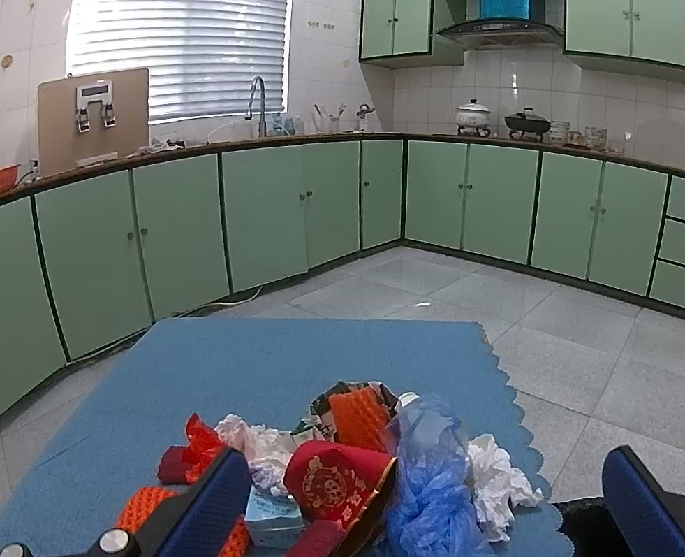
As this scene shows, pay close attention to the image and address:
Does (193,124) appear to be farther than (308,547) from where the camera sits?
Yes

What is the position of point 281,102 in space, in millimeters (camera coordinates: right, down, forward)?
(-435, -1150, 2648)

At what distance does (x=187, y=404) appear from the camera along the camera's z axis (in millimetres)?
492

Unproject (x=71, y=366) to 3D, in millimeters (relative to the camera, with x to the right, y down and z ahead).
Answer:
(-1200, 322, 1574)

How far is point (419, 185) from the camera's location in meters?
2.78

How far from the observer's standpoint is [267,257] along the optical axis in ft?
7.23

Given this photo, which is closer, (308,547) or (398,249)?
(308,547)

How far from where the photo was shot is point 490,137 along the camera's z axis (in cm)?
243.8

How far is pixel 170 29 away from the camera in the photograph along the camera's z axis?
1973 millimetres

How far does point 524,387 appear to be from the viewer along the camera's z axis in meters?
1.31

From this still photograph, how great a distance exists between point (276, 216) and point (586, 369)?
5.288 feet

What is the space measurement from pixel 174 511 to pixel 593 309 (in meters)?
2.23

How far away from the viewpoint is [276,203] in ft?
7.10

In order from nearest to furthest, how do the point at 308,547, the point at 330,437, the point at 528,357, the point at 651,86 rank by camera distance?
the point at 308,547 → the point at 330,437 → the point at 528,357 → the point at 651,86

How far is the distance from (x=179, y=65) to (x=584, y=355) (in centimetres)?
249.2

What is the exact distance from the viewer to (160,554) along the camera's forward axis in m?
0.07

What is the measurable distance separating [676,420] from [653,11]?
208.9cm

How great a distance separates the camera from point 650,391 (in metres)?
1.21

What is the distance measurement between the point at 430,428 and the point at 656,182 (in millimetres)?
2134

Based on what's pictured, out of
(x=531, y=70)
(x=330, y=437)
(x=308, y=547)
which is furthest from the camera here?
(x=531, y=70)

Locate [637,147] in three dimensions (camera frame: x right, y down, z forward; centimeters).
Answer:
(177.5, -89.9, 214.1)

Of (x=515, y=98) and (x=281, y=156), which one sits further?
(x=515, y=98)

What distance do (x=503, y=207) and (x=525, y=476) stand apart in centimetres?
227.4
